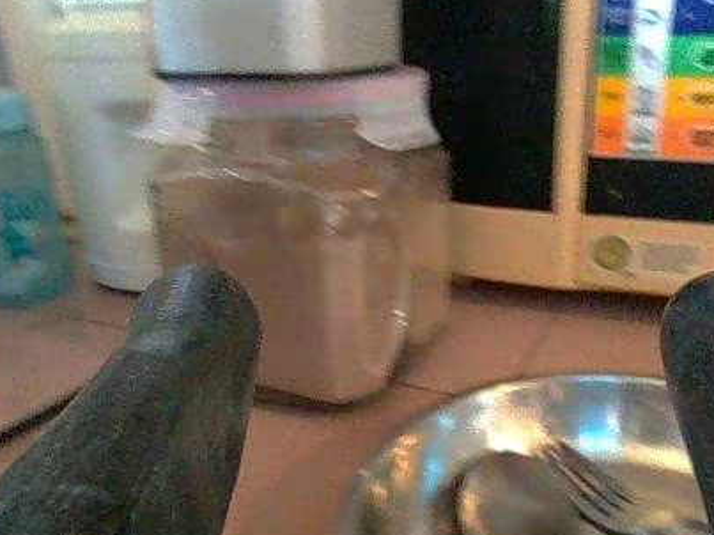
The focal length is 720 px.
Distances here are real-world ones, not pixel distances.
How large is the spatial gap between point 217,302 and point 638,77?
0.988 ft

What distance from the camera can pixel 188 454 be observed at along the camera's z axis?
0.247 ft

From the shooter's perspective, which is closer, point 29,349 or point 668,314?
point 668,314

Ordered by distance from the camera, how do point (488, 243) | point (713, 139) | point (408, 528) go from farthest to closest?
1. point (488, 243)
2. point (713, 139)
3. point (408, 528)

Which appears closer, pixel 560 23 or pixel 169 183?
pixel 169 183

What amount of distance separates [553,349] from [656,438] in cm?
10.4

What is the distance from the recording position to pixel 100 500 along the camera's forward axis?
0.062 metres

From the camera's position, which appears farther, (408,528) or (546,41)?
(546,41)

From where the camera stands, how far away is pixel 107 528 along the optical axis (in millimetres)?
61

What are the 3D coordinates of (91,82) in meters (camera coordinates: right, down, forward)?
(-0.148, -0.103, 0.415)

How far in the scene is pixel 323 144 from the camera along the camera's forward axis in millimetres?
283

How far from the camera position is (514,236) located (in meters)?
0.384

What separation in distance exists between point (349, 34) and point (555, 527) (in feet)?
0.654

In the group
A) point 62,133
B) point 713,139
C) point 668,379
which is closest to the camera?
point 668,379

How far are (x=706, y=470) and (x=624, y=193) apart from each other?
0.952 ft

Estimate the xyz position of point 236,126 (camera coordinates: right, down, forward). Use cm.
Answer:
(-4.7, -5.5, 28.5)

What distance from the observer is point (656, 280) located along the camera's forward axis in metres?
0.358

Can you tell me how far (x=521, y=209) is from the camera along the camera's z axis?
1.243ft

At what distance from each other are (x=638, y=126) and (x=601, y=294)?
110 millimetres

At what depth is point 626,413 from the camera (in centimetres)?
26.2

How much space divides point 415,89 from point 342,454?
15.5 cm

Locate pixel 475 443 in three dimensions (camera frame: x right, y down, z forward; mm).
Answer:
(45, 67, 265)

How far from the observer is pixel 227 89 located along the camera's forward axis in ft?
0.923
